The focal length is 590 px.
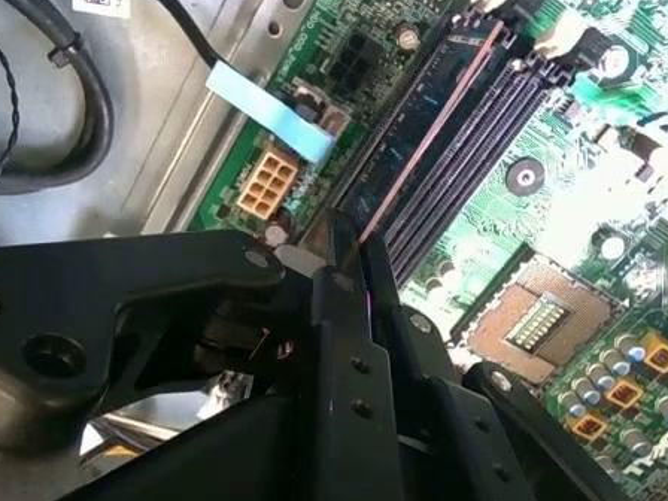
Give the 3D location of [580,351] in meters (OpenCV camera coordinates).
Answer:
(0.087, 0.035, 0.207)

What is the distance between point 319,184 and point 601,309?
0.350ft

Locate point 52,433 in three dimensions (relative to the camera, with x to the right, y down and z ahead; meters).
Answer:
(-0.032, 0.021, 0.065)

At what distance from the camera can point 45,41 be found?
0.553ft

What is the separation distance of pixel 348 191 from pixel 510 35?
5.9 centimetres

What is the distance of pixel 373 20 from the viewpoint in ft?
0.517

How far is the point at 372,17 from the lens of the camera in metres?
0.158

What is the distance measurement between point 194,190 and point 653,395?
18.2 cm

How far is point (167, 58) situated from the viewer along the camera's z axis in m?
0.173

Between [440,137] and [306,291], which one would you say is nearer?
[306,291]

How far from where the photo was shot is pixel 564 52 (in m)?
0.149

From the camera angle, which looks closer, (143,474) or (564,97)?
(143,474)

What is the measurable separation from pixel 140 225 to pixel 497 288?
0.119 meters

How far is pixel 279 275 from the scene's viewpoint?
0.367 ft

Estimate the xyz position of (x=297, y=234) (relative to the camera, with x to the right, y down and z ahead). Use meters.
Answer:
(-0.011, -0.005, 0.176)

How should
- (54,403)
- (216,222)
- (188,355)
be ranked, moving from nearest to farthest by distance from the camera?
(54,403)
(188,355)
(216,222)

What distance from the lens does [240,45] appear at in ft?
0.559

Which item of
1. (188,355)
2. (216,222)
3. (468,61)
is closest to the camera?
(188,355)

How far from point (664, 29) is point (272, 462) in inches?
6.24

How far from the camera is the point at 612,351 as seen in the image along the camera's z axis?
208 millimetres

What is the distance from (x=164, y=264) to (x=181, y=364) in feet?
0.064

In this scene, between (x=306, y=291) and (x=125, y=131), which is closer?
(x=306, y=291)

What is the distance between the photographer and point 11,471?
6.3 cm
